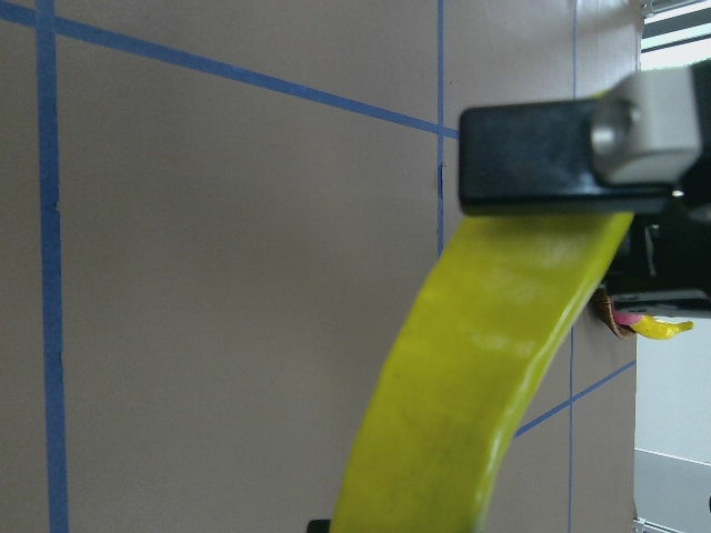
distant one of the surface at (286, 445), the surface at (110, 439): The surface at (286, 445)
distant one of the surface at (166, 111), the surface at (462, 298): The surface at (166, 111)
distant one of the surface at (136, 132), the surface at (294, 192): The surface at (294, 192)
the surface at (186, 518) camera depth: 14.2 inches
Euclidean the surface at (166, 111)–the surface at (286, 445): 10.8 inches
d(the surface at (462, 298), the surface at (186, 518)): 12.7 inches
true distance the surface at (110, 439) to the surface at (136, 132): 7.6 inches
